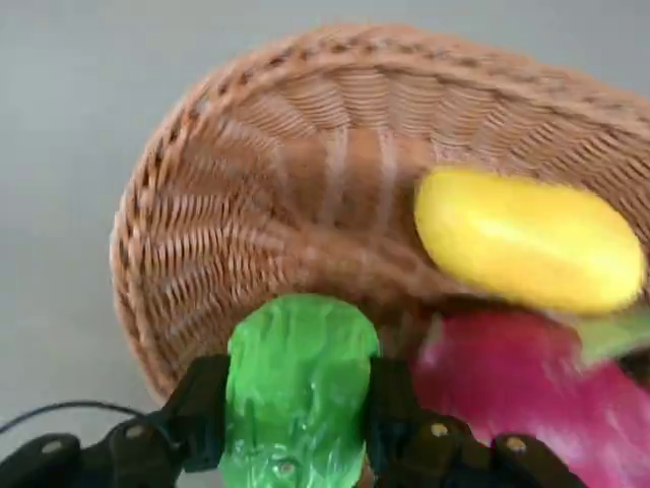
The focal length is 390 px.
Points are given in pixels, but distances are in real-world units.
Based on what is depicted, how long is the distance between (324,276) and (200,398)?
14.8 cm

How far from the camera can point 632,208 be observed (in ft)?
0.721

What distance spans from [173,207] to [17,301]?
16.0 centimetres

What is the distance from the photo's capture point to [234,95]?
0.566ft

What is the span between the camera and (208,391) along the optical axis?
0.114 m

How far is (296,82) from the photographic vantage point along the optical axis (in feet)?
0.577

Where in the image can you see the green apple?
(301, 376)

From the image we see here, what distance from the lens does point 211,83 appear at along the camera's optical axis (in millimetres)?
171

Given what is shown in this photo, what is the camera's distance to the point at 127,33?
0.754 ft

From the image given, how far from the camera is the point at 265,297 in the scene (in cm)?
25.7

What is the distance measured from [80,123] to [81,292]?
112 millimetres

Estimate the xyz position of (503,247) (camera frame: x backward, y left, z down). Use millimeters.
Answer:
(-185, -83, 0)

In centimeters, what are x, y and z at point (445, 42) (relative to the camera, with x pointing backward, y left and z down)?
(-16.2, -4.9, -8.6)

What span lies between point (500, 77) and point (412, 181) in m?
0.077

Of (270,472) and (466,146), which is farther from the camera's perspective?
(466,146)

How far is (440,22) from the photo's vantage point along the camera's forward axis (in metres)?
0.222

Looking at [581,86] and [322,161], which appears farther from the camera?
[322,161]

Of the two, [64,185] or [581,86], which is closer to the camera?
[581,86]
